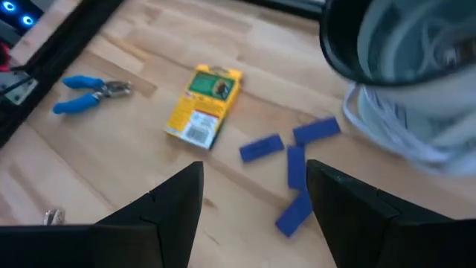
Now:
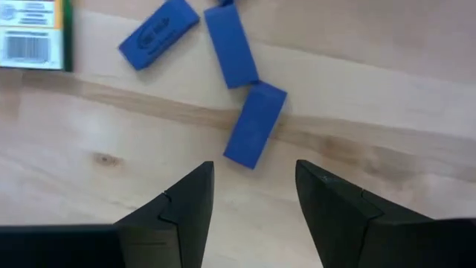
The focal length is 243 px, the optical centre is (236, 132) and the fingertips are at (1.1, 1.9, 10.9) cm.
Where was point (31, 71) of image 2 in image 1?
[190, 145]
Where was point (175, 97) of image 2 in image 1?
[258, 182]
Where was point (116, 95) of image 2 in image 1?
[228, 171]
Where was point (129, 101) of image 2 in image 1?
[233, 176]
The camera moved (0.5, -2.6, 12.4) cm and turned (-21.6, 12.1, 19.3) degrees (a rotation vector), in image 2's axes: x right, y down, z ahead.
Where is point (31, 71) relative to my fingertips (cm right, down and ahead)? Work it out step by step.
In image 1: (190, 145)
Lens distortion: small
Without the rotation = (190, 145) rotated by (21.6, -12.1, -19.3) degrees = (122, 76)
Disparity in x = 122 - 31 = 91 px
Pixels from centre = 122 - 236 = -114 px
Depth = (focal length × move right - pixels from centre × move ahead) / disparity = (243 × 0.5 - (-114) × 12.4) / 91 = (121.5 - (-1413.6)) / 91 = 1535.1 / 91 = 16.9 cm
Right of the camera ≈ -14.5 cm
Down from the camera ≈ -4.2 cm
From the fingertips = (right, down, depth) - fingertips = (-14.5, -4.2, 16.9) - (1.1, 1.9, 10.9) = (-15.6, -6.1, 6.0) cm
Is that point where the fingertips would close? no
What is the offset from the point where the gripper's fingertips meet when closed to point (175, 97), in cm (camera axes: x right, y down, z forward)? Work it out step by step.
In image 1: (258, 182)
Lens distortion: small
Without the rotation = (258, 182) rotated by (21.6, -12.1, -19.3) degrees = (207, 89)
Disparity in x = 207 - 175 = 32 px
Pixels from centre = 207 - 236 = -29 px
Depth = (focal length × move right - pixels from centre × move ahead) / disparity = (243 × 0.5 - (-29) × 12.4) / 32 = (121.5 - (-359.6)) / 32 = 481.1 / 32 = 15.0 cm
Right of the camera = (x - centre x) × depth / focal length = (175 - 236) × 15.0 / 243 = -3.8 cm
Down from the camera = (y - centre y) × depth / focal length = (97 - 132) × 15.0 / 243 = -2.2 cm
From the fingertips = (right, down, depth) - fingertips = (-3.8, -2.2, 15.0) - (1.1, 1.9, 10.9) = (-4.9, -4.1, 4.1) cm
Is that point where the fingertips would close? no
